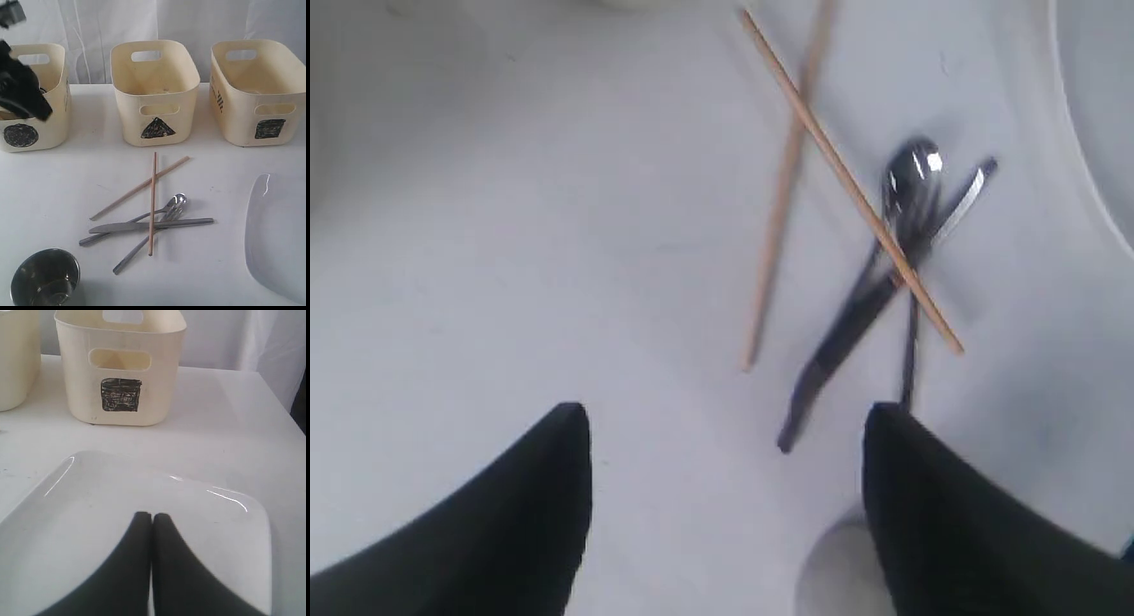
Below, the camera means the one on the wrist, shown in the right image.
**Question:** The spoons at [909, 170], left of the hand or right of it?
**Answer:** right

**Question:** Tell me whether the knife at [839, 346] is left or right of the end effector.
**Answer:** right

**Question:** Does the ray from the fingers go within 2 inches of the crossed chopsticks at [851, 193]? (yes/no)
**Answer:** No

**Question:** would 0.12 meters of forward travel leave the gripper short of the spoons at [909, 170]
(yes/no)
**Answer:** Yes

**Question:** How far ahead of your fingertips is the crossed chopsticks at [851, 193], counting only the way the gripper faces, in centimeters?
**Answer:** 25.5

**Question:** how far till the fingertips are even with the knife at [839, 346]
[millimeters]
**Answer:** 215

